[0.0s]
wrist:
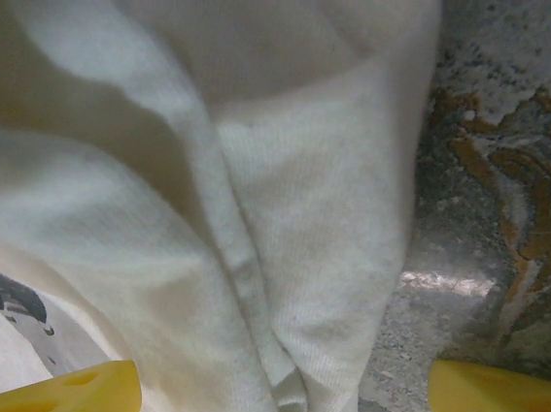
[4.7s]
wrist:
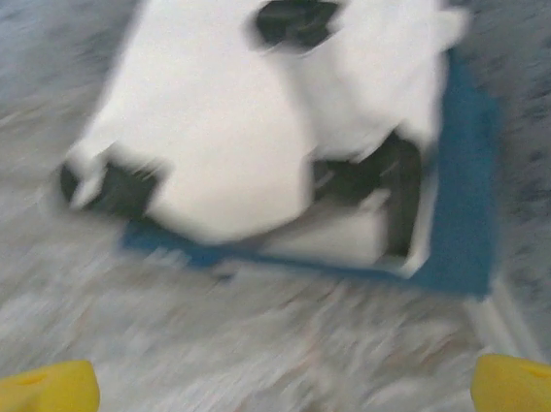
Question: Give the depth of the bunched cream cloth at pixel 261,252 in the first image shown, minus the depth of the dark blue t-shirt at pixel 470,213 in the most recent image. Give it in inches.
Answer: -5.5 inches

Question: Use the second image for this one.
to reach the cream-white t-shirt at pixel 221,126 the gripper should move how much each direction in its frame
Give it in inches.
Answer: Left: 1.4 inches, up: 1.3 inches and forward: 6.3 inches

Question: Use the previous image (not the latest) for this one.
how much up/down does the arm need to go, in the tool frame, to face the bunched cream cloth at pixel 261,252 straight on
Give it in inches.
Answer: Up: 1.4 inches

